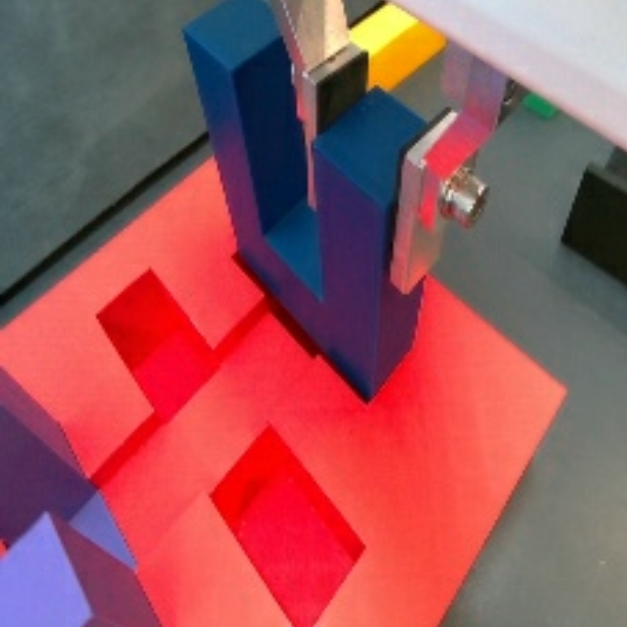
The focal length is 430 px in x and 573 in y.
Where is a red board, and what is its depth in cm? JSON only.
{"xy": [369, 518], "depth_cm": 17.0}
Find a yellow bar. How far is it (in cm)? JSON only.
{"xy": [397, 45], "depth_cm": 37.6}
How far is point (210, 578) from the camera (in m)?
0.164
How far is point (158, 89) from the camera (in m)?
0.352
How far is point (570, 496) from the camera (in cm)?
22.0
